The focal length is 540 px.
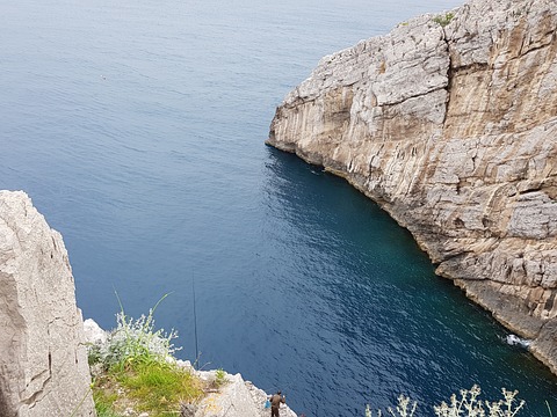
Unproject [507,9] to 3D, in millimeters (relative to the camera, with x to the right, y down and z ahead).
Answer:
(19691, -17159, 47976)

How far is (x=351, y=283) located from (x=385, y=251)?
23.0 ft

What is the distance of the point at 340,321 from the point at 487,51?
27.8 meters

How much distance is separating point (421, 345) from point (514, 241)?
12294mm

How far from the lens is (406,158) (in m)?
56.8

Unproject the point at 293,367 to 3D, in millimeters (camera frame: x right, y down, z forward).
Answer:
(952, 10677, 36246)

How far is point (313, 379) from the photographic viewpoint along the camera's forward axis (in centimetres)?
3518

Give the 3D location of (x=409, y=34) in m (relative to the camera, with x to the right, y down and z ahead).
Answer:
(13.83, -18.58, 58.47)

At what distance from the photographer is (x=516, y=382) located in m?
36.0

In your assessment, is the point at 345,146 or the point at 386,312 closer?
the point at 386,312

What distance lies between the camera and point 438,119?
177 ft

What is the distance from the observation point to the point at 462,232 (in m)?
49.3

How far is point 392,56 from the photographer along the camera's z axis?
57970mm

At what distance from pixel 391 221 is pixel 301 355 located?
23890 mm

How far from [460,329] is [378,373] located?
30.5 ft

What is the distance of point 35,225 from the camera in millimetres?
10843

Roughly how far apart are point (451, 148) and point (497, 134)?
15.4ft

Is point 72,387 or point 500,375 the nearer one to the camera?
point 72,387

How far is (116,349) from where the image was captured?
623 inches

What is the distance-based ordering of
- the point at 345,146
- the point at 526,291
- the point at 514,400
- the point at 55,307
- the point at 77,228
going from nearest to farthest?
the point at 55,307
the point at 514,400
the point at 526,291
the point at 77,228
the point at 345,146

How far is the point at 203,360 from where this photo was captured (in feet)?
119

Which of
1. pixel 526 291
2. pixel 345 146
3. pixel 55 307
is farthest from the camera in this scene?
pixel 345 146

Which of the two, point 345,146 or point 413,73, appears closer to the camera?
point 413,73
